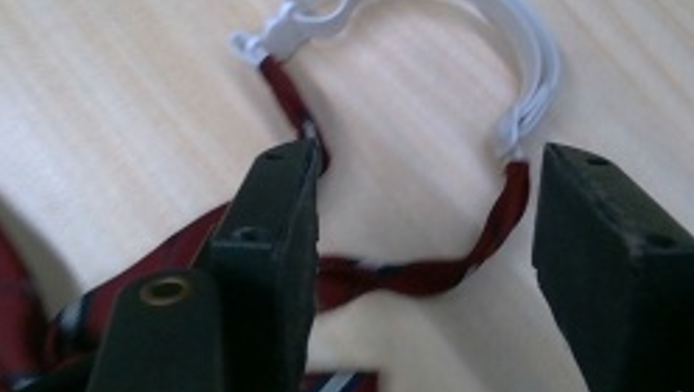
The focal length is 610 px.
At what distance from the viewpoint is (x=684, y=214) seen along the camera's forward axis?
150 millimetres

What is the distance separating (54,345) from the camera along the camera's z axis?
144mm

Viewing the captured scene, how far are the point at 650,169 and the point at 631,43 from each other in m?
0.035

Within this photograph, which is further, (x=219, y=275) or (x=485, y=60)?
(x=485, y=60)

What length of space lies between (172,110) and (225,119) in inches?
0.57

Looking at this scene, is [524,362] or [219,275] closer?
[219,275]

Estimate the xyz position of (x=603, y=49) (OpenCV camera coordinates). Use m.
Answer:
(0.069, -0.039, 0.158)

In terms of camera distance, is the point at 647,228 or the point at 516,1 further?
the point at 516,1

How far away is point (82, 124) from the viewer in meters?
0.162

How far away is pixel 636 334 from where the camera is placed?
0.232ft

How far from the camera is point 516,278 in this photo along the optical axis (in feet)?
0.492

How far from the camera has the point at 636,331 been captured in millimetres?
70

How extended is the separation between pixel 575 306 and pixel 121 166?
119 mm

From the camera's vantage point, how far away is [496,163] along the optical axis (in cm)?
15.5

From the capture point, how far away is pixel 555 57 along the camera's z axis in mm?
156

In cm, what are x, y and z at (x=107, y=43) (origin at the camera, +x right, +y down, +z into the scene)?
(-6.5, -4.2, 16.5)

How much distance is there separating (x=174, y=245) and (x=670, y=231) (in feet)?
0.377

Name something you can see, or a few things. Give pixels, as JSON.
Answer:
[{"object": "twisted red cord", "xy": [407, 273]}]
